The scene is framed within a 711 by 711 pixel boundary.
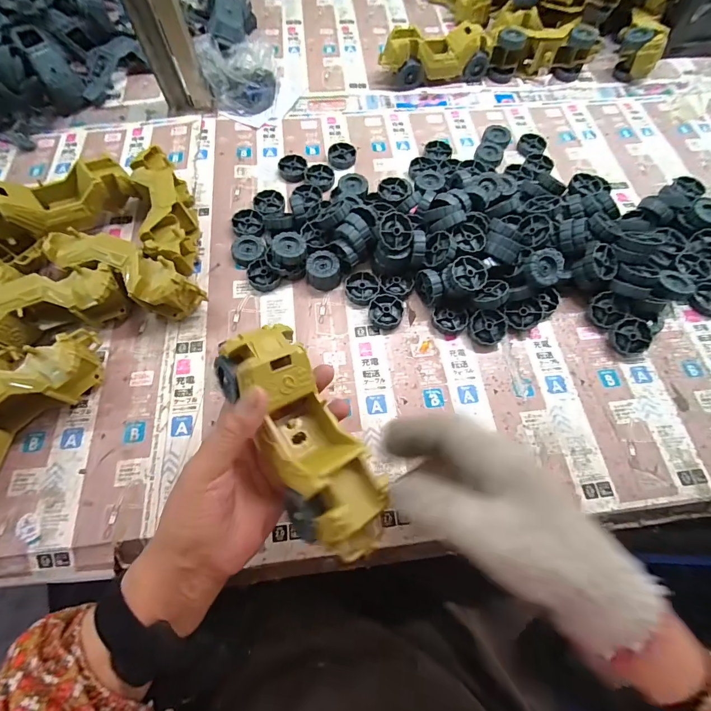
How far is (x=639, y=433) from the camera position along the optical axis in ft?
1.200

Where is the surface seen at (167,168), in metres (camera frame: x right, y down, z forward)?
(-0.221, -0.221, 0.433)

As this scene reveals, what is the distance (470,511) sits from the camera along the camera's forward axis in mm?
218

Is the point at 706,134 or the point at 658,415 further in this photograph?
the point at 706,134

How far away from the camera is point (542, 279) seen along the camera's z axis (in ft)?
1.264

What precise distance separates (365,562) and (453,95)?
2.190 ft

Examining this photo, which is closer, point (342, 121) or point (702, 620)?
point (342, 121)

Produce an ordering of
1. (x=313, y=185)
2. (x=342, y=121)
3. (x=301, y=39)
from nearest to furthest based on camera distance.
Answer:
1. (x=313, y=185)
2. (x=342, y=121)
3. (x=301, y=39)

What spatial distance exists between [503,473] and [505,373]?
18.7 cm

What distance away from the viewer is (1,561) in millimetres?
318

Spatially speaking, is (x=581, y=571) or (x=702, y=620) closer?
(x=581, y=571)

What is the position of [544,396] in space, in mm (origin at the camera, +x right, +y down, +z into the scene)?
(197, 42, 383)

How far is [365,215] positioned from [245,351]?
23.3 cm

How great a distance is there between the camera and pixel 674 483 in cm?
34.6

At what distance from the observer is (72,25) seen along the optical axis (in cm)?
57.6

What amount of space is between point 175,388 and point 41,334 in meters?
0.167

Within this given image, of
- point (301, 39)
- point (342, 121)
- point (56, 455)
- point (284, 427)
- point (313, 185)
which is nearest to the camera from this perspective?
point (284, 427)

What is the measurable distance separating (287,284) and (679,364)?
0.442 metres

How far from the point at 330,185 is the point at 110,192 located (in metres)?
0.262

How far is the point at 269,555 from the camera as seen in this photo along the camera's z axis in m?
0.317

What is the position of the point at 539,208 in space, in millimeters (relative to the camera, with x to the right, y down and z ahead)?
(217, -173, 433)

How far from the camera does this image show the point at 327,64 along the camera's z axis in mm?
610

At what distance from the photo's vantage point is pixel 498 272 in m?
0.409
